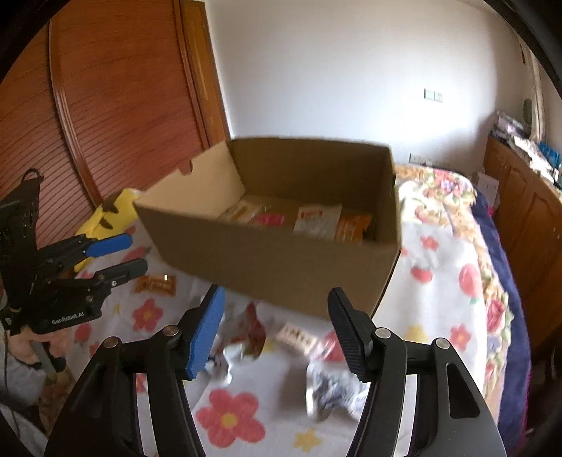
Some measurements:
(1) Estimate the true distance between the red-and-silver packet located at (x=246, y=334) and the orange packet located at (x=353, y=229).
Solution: Looks like 7.9 inches.
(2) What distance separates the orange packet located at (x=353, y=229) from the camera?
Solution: The depth is 11.6 inches.
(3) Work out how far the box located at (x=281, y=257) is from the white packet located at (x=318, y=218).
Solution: My estimate is 7.0 inches.
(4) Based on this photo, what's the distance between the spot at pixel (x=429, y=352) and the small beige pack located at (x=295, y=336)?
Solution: They're about 6.0 inches apart.
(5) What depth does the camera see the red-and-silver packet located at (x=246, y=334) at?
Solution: The camera is 7.9 inches from the red-and-silver packet located at (x=246, y=334).
